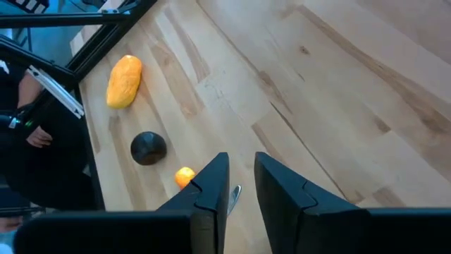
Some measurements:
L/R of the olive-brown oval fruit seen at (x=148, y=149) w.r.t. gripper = Left
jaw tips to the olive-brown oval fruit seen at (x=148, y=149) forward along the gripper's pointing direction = 23 cm
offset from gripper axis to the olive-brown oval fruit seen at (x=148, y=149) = Left by 13 cm / down by 11 cm
